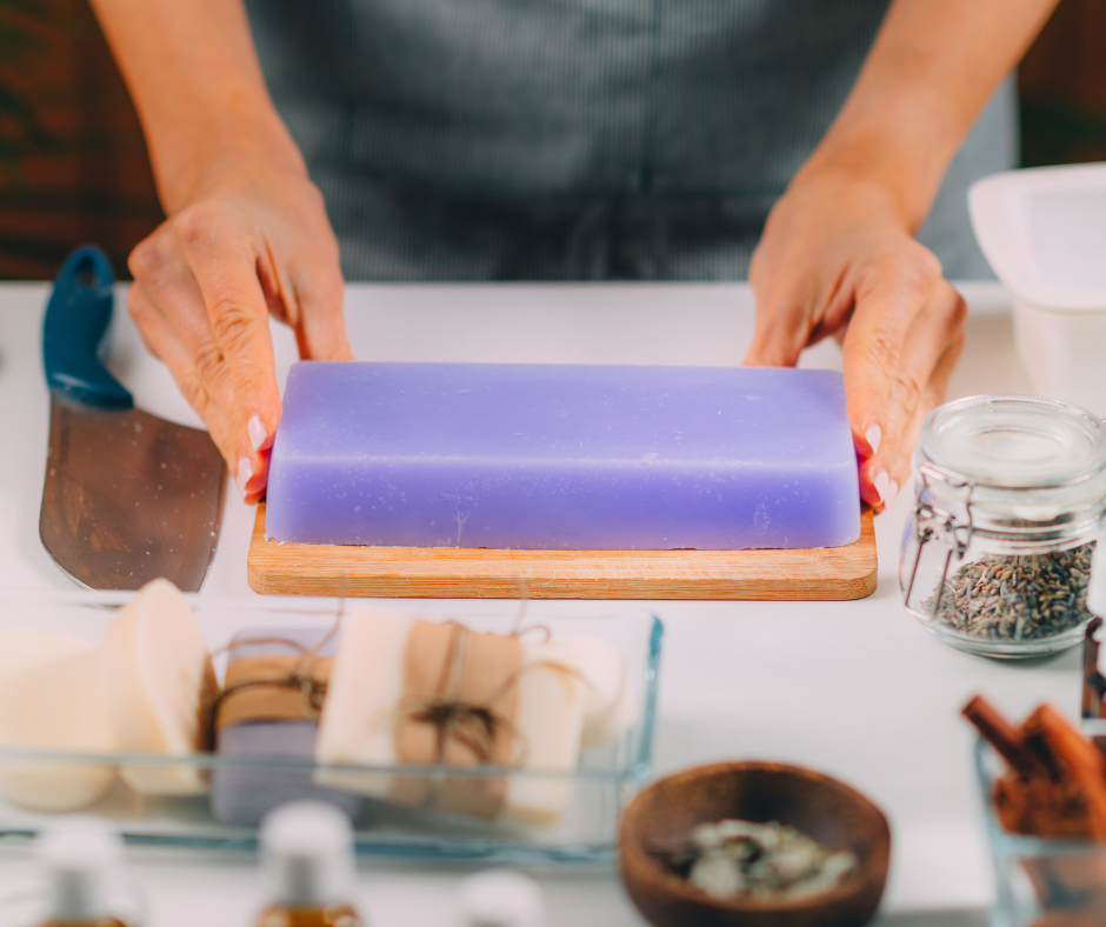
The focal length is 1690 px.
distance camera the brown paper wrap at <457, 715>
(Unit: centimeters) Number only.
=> 52.3
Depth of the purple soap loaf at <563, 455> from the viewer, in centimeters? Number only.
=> 68.4
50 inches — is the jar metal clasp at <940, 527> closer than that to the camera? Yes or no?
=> yes
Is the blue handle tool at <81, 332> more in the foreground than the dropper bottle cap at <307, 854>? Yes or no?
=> no
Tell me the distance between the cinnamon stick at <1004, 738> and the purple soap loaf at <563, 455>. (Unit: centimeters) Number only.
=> 24.0
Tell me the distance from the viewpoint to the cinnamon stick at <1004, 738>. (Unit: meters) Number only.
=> 0.501
